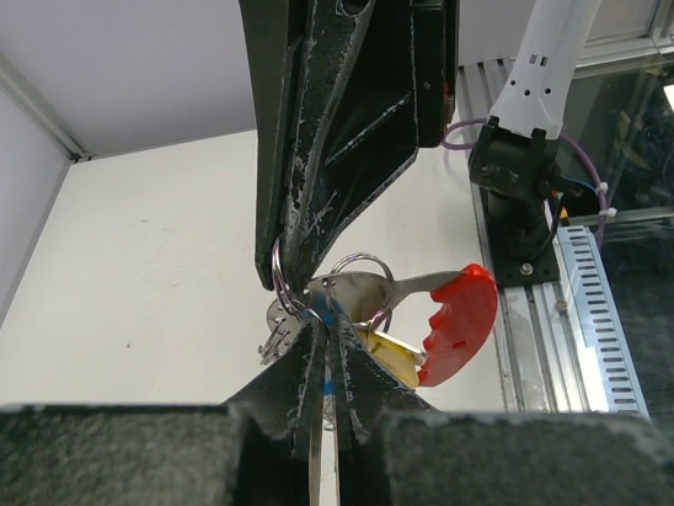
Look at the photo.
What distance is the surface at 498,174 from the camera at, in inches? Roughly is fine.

19

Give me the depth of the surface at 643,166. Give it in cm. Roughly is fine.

60

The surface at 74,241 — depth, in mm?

772

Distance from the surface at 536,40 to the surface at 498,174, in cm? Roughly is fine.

13

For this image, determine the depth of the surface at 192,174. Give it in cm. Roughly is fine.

79

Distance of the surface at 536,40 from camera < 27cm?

no

